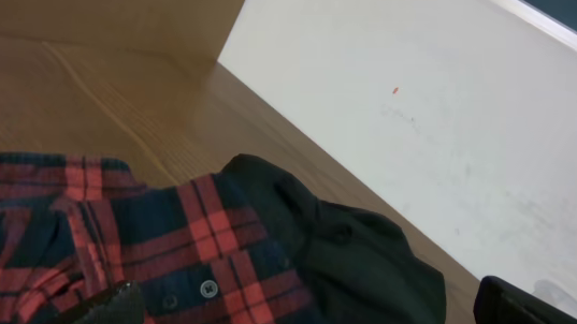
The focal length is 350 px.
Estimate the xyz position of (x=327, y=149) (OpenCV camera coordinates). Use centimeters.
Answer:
(7.3, -2.3, 65.8)

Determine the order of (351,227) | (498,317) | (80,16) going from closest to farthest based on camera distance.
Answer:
(498,317), (351,227), (80,16)

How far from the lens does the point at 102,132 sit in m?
0.376

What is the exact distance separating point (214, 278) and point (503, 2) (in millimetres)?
549

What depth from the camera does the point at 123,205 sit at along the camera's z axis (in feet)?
0.777

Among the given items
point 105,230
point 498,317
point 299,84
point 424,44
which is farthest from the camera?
point 299,84

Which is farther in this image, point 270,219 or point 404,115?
point 404,115

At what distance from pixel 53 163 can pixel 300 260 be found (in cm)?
19.8

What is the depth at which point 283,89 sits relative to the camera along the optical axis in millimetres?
684

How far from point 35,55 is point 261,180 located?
31.4 cm

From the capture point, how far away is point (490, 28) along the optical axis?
507mm

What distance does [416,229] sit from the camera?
59.3 centimetres

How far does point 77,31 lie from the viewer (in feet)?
1.591

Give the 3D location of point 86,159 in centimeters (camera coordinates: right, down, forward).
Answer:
(-14.7, -0.2, 25.8)

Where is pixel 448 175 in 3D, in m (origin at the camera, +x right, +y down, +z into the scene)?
(0.263, 0.022, 0.561)

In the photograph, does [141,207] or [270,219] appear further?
[270,219]

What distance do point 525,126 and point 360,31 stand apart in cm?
30.0

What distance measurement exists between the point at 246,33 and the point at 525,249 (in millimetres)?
625

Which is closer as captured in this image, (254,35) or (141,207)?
(141,207)

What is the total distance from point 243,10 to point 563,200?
2.103 feet

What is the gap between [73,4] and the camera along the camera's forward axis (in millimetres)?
461

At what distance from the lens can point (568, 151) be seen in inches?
18.84

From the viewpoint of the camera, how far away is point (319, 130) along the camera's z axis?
66.0 cm
